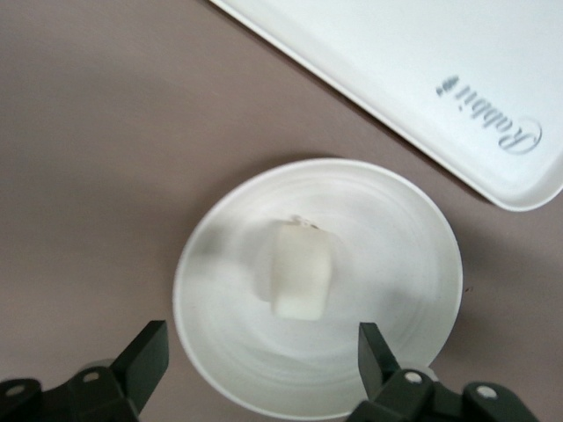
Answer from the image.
Query: The point at (441, 117) and the point at (322, 355): distance? Answer in inches. Number only.
Result: 7.8
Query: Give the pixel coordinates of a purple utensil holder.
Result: no purple utensil holder visible
Query: Point to a plate, then give the depth in inches.
Result: (396, 265), 10.1 inches
Query: Estimate the distance that separates the point at (264, 40) and the point at (461, 357). Answer in inches. Number only.
Result: 11.6
